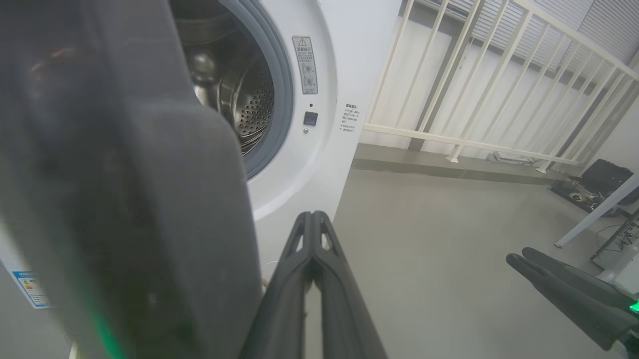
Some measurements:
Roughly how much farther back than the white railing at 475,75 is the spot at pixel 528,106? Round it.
0.3 meters
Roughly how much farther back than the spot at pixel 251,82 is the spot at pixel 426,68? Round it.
0.8 meters
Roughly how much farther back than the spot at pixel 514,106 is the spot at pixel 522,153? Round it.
0.3 meters
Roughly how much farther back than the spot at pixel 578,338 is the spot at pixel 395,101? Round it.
0.8 meters
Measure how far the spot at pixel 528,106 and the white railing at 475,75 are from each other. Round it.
0.7 meters
